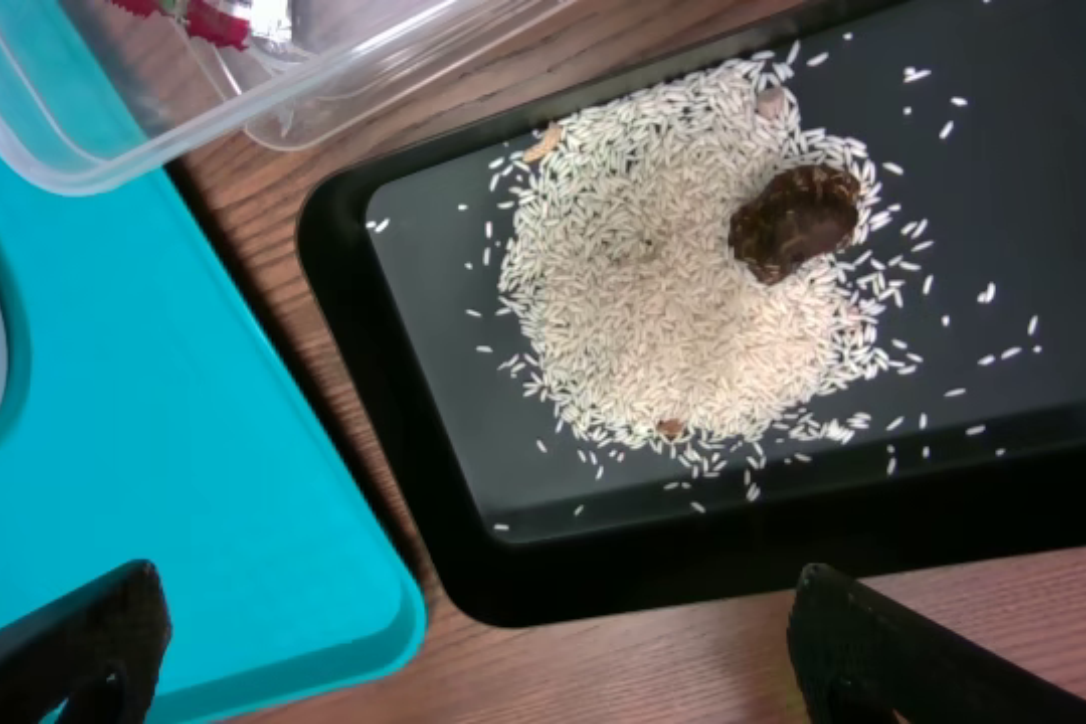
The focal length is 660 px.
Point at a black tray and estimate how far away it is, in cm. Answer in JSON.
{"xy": [1018, 200], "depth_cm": 20.9}
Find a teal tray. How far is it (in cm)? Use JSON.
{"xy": [155, 455], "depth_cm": 30.8}
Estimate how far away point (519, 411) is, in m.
0.27
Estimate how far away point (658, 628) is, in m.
0.30
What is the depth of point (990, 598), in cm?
27.0
